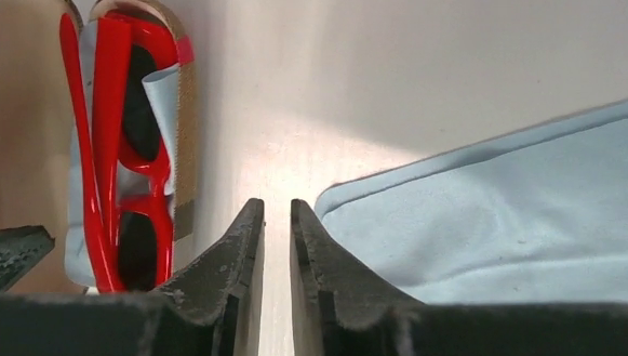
Does the point at [191, 213] or the point at [364, 71] sit farther from the camera? The point at [191, 213] lies farther out.
Does the point at [557, 116] or the point at [511, 273] sit farther from the camera? The point at [511, 273] lies farther out.
I'd like to know the distance between the point at [191, 213] and the point at [124, 89]. Straight line: 0.063 meters.
What's the as-the-crow-flies distance from the point at [511, 273] to the point at [557, 116]? They're about 0.057 meters apart.
What is the depth value of the point at [124, 89]? About 0.165 meters.
How much distance lies between the point at [89, 43] and the point at [252, 123], point to point? Around 0.069 meters.
